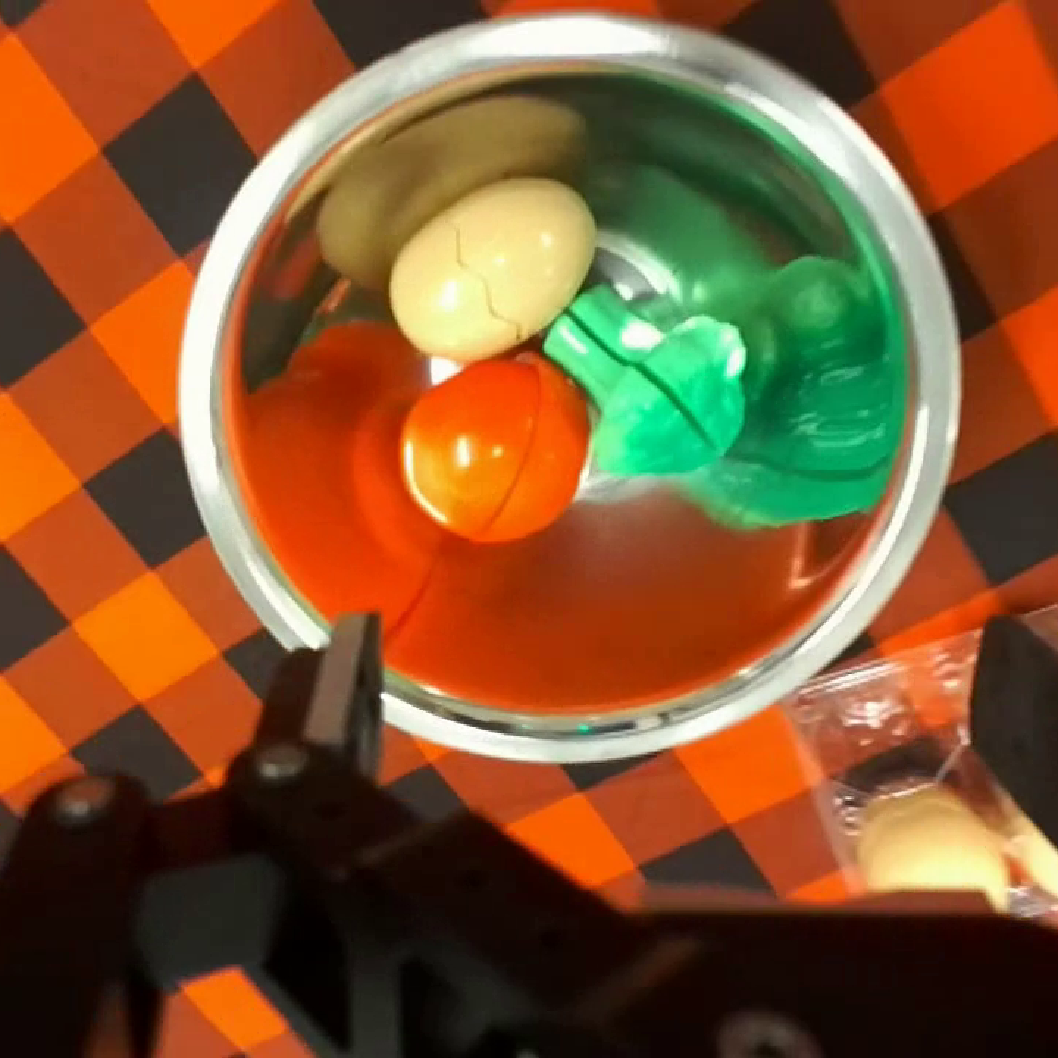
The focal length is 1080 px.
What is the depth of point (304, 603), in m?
0.313
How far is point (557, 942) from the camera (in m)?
0.084
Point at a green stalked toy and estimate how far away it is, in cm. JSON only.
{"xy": [675, 403], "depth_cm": 30.9}
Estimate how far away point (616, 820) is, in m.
0.420
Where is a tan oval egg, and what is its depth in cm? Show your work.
Location: (491, 274)
Endpoints: (401, 330), (588, 208)
Size in the image = √((588 − 401)² + (330 − 208)²) = 223 px
Real size ≈ 6.4 cm
Depth = focal length × real size / size in the image = 1080 × 6.4 / 223 = 31.0 cm
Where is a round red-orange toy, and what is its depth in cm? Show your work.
Location: (491, 450)
Endpoints: (403, 474), (589, 430)
Size in the image = √((589 − 403)² + (474 − 430)²) = 191 px
Real size ≈ 5.9 cm
Depth = focal length × real size / size in the image = 1080 × 5.9 / 191 = 33.4 cm
